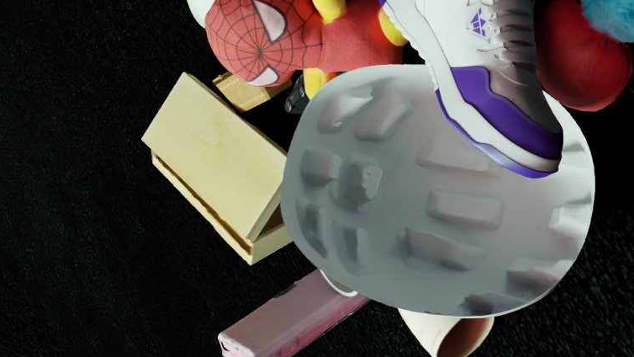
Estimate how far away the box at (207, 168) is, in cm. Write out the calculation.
Edges: (162, 104), (291, 241)
Real size ~ 26.7 cm
Size in pixels = sqrt((291 - 162)**2 + (241 - 104)**2) = 188 px
Focal length ~ 770 px
Depth = focal length * real size / size in pixels = 770 * 26.7 / 188 = 109.4 cm
